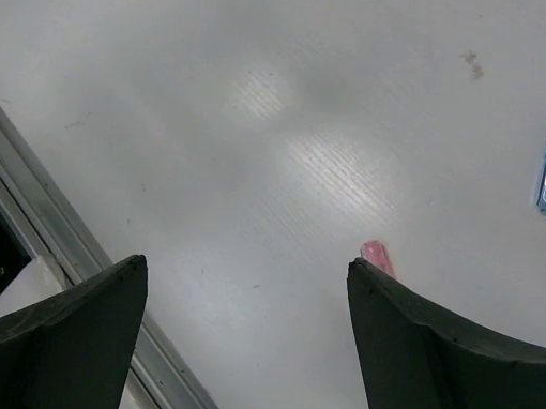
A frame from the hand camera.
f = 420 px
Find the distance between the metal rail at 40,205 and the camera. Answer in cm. Roughly 49.5 centimetres.
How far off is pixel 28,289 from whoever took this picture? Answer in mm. Roughly 478 millimetres.
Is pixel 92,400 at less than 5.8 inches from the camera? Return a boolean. True
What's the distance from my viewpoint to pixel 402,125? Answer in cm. Roughly 37.6 centimetres.
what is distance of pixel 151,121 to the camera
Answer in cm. Roughly 45.6 centimetres.
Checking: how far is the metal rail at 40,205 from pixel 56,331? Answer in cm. Roughly 47.4 centimetres.
